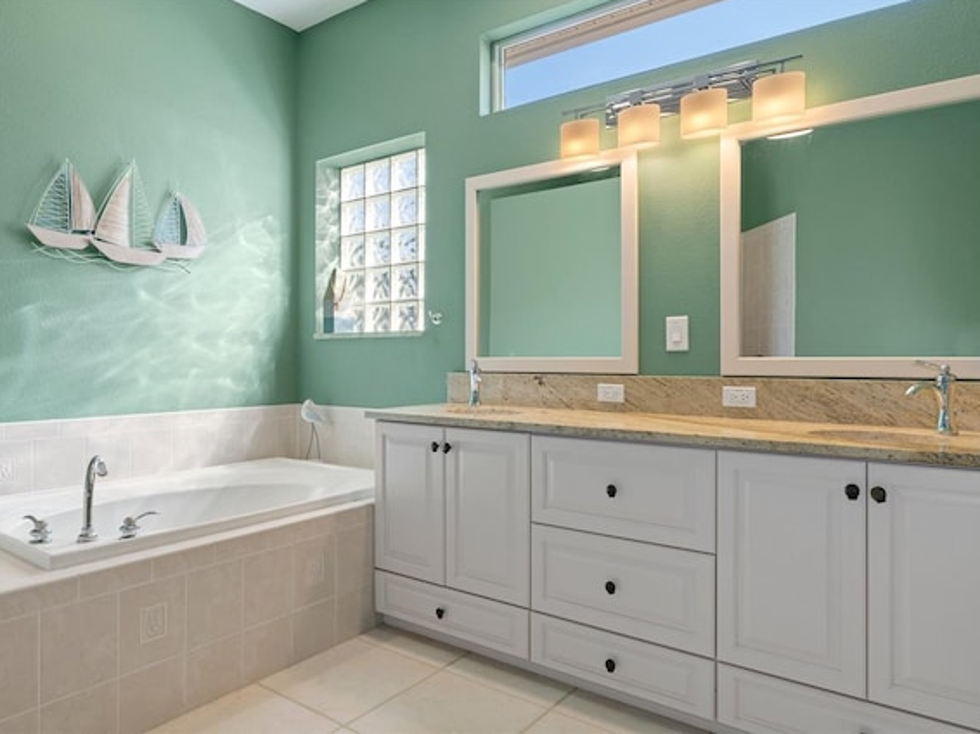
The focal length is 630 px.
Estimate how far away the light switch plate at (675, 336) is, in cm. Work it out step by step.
Edges: (676, 315), (677, 352)
Physical size ≈ 13.9 cm
Size in pixels = √((677 - 676)² + (352 - 315)²) = 37 px
Distance from the camera = focal length · physical size / size in pixels = 630 · 13.9 / 37 = 236.7 cm
